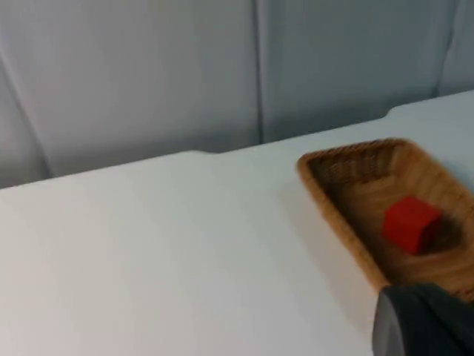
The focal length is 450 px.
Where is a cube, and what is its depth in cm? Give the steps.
Position in the image: (409, 225)
Endpoints: (385, 213), (434, 237)
Span in pixels = √((434 − 385)² + (237 − 213)²) = 55 px
Physical span ≈ 6.9 cm
Distance from the camera = focal length × physical span ÷ span in pixels = 450 × 6.9 ÷ 55 = 56.5 cm
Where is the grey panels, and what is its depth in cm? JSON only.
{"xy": [134, 82], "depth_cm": 77.4}
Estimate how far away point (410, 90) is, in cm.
93.9
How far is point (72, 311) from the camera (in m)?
0.56
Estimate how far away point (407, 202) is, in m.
0.61
